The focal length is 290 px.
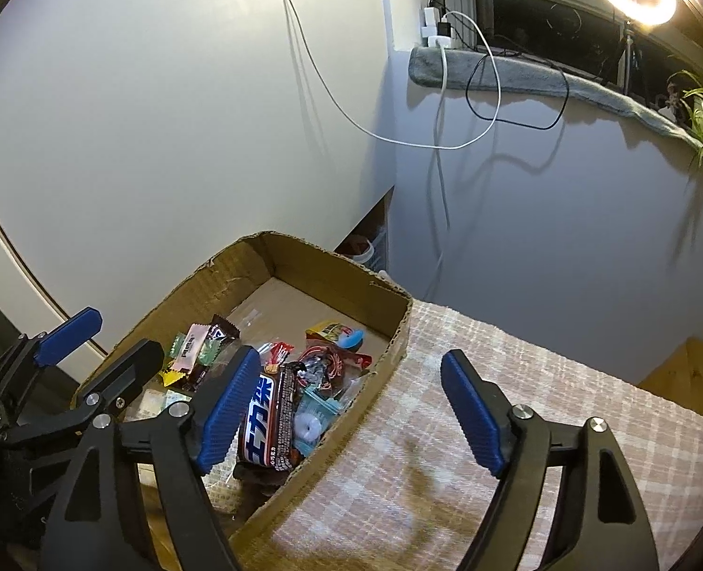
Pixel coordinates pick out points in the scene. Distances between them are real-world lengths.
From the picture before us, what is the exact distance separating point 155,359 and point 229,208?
0.214m

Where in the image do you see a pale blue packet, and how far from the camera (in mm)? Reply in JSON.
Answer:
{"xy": [313, 417], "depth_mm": 159}

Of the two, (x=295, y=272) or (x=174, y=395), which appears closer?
(x=174, y=395)

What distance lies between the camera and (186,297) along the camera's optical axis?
22.1 cm

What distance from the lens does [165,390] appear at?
178mm

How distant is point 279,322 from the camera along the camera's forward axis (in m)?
0.253

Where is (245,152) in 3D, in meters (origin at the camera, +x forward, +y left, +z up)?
(0.275, 0.114, 0.142)

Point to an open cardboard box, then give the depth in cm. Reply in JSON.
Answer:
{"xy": [394, 341], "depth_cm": 16.6}

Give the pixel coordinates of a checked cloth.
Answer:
[535, 402]

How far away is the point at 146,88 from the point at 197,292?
0.186 meters

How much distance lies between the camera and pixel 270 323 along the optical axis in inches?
9.93

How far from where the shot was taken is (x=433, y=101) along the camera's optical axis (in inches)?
18.05

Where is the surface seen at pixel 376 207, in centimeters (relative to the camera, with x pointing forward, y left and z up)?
(68.4, -6.1, 18.9)

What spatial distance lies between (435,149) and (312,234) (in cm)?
32.4

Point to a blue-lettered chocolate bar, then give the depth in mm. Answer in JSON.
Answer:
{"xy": [266, 421], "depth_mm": 137}

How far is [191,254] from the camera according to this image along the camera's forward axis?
26.2cm

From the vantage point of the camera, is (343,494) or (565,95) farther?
(565,95)

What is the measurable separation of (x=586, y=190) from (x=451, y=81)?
0.327 meters

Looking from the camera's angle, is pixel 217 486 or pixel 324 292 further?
pixel 324 292

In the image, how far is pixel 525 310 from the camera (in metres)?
0.673

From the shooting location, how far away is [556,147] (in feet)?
1.266
